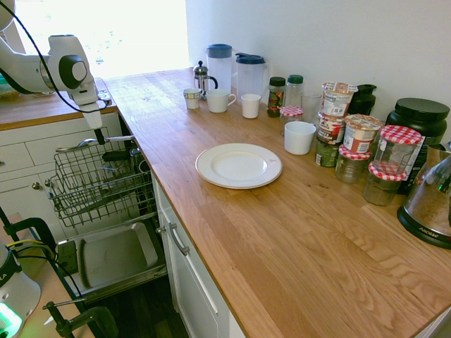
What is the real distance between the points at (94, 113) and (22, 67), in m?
0.199
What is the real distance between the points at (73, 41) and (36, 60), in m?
0.117
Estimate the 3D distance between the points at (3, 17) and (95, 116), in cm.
33.1
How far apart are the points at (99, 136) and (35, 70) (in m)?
0.288
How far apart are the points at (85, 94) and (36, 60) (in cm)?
14.0
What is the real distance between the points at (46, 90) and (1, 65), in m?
0.105
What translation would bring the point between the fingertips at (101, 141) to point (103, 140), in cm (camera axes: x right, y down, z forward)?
1.1, -0.2, -0.8
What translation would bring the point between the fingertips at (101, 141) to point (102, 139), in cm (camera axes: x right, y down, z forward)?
0.9, -0.6, -1.4
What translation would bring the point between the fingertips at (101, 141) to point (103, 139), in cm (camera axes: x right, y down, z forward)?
1.1, -0.6, -1.3
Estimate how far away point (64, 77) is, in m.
0.705
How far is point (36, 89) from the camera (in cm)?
72.7
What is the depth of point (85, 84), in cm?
81.8
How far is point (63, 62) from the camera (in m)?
0.698
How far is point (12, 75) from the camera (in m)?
0.691
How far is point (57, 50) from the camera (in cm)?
71.5
